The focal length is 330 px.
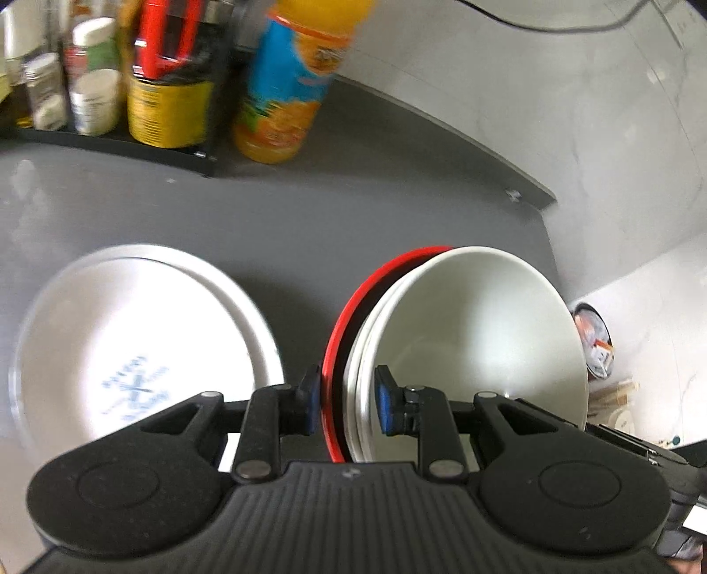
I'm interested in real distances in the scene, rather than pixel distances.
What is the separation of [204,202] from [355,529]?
0.321 m

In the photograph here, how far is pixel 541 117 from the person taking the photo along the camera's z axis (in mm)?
414

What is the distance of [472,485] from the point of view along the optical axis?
5.6cm

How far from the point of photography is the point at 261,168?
0.341 metres

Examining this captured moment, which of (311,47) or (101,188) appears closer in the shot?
(311,47)

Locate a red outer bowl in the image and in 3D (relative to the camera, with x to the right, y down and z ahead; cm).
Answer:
[340,344], at (-0.4, 2.3, 14.8)

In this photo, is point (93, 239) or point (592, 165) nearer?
point (93, 239)

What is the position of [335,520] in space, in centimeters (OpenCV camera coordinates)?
(-0.2, 3.8, 4.6)

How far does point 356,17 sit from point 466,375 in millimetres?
294

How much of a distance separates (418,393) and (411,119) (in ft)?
1.532

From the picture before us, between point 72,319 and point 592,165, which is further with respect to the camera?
point 592,165

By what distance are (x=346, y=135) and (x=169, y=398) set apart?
387 millimetres

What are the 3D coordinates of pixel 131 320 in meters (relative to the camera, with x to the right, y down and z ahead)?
(-0.172, 0.021, 0.219)

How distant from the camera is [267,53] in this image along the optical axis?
0.725 feet

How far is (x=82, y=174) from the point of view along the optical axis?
0.807ft

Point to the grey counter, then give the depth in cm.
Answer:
(264, 212), 32.2 cm

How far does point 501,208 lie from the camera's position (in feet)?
1.706

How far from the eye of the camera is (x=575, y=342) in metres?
0.171

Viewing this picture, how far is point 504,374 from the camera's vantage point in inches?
8.13

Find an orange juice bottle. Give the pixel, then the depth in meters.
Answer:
[287,88], 0.251 meters
